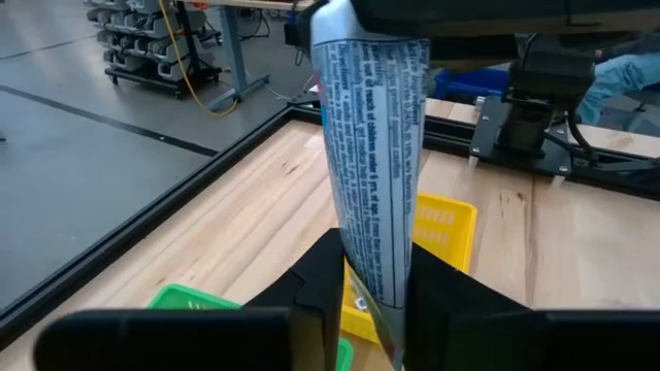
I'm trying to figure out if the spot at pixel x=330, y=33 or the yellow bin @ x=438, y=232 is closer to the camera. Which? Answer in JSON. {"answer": "spot at pixel x=330, y=33"}
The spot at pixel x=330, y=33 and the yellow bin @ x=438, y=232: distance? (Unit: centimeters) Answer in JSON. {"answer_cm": 31.3}
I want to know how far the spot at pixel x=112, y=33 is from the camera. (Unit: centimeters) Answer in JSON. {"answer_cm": 272.2}
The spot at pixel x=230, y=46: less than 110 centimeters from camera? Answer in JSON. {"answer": false}
